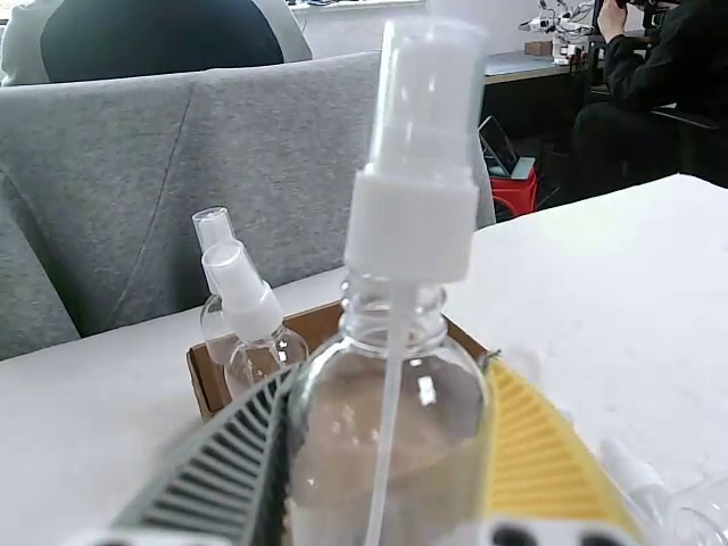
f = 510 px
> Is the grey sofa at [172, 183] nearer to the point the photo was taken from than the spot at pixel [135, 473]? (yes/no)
no
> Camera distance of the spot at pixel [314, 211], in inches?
19.7 inches
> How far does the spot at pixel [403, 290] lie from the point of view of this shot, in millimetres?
88 millimetres
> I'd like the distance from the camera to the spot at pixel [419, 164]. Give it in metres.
0.083 metres
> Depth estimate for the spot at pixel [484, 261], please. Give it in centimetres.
49.3 centimetres
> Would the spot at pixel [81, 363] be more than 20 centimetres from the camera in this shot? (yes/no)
yes
